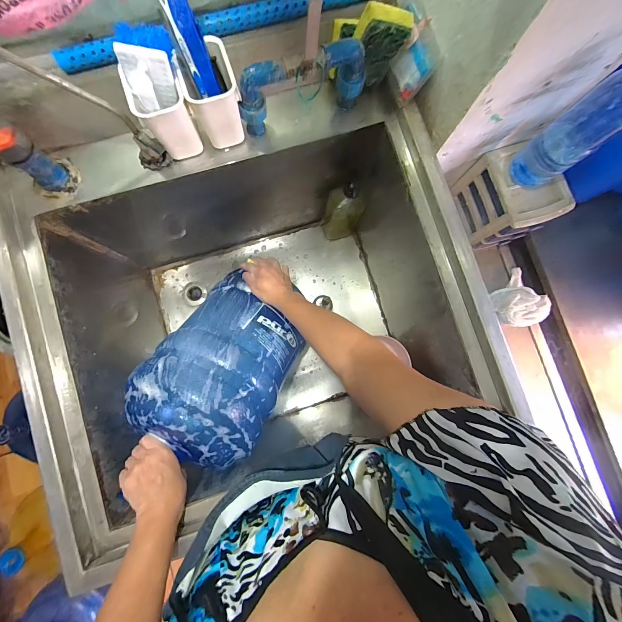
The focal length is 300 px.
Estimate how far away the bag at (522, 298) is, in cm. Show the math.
Opposite edges: (510, 274), (550, 313)
Real size: about 12.9 cm
Size in the image = sqrt((550 - 510)^2 + (313 - 274)^2) = 56 px
Distance = focal length * real size / size in the image = 300 * 12.9 / 56 = 69.1 cm
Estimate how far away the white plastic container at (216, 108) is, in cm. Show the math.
Opposite edges: (204, 36), (241, 144)
Real size: about 16.9 cm
Size in the image = sqrt((241 - 204)^2 + (144 - 36)^2) = 114 px
Distance = focal length * real size / size in the image = 300 * 16.9 / 114 = 44.5 cm
